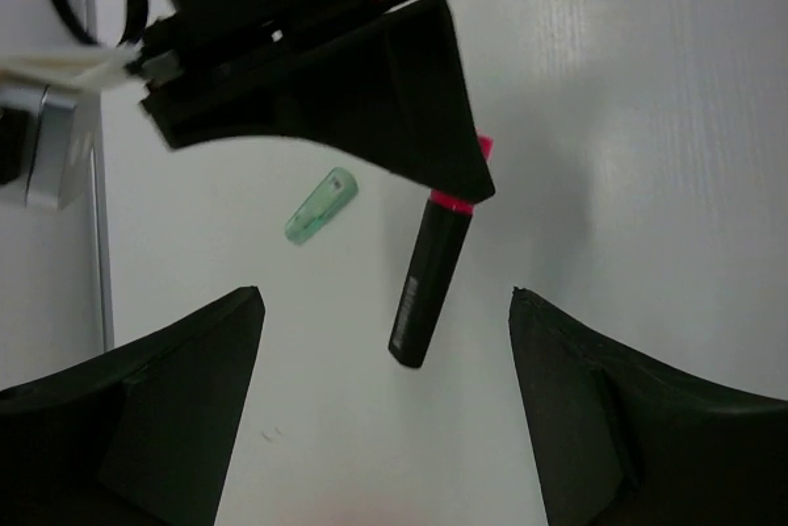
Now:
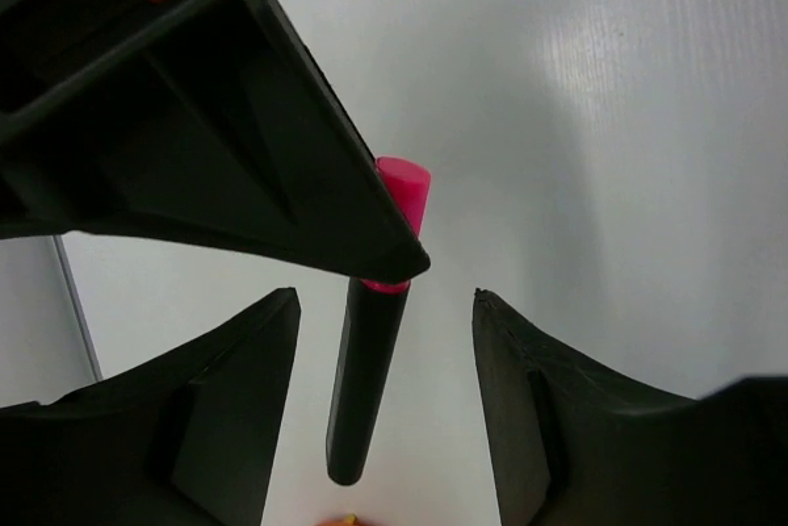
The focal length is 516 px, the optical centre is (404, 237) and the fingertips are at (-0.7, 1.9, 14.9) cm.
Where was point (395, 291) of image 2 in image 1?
[465, 212]
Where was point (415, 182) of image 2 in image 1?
[488, 139]
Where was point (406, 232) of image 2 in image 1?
[485, 167]
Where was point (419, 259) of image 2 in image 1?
[488, 187]
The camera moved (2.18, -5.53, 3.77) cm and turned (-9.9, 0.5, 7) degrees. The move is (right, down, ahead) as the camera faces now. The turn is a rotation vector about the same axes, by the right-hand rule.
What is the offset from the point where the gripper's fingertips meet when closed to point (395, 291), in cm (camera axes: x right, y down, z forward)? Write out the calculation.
In image 1: (465, 212)
Lens distortion: small
Corrected for the turn = (465, 212) rotated by (9.9, -0.5, -7) degrees = (453, 114)
Parallax in y = 114 - 291 = -177 px
Pixels from centre = 114 - 237 = -123 px
Depth = (focal length · move down - pixels from centre · move ahead) / parallax = (516 · (-5.53) - (-123) · 3.77) / (-177) = (-2853.48 - (-463.71)) / (-177) = -2389.77 / (-177) = 13.5 cm
Right of the camera = (x - centre x) · depth / focal length = (395 - 404) · 13.5 / 516 = -0.2 cm
Down from the camera = (y - centre y) · depth / focal length = (291 - 237) · 13.5 / 516 = 1.4 cm
From the fingertips = (right, down, depth) - fingertips = (-0.2, 1.4, 13.5) - (-0.7, 1.9, 14.9) = (0.5, -0.5, -1.4) cm
Would closing now pinch that exact spot? maybe
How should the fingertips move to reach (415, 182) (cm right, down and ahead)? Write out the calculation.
In image 1: (488, 139)
Lens distortion: small
Corrected for the turn = (488, 139) rotated by (9.9, -0.5, -7) degrees = (469, 33)
Parallax in y = 33 - 182 = -149 px
Pixels from centre = 33 - 237 = -204 px
Depth = (focal length · move down - pixels from centre · move ahead) / parallax = (516 · (-5.53) - (-204) · 3.77) / (-149) = (-2853.48 - (-769.08)) / (-149) = -2084.4 / (-149) = 14.0 cm
Right of the camera = (x - centre x) · depth / focal length = (415 - 404) · 14.0 / 516 = 0.3 cm
Down from the camera = (y - centre y) · depth / focal length = (182 - 237) · 14.0 / 516 = -1.5 cm
From the fingertips = (right, down, depth) - fingertips = (0.3, -1.5, 14.0) - (-0.7, 1.9, 14.9) = (1.0, -3.4, -0.9) cm
Would closing now pinch that exact spot? no
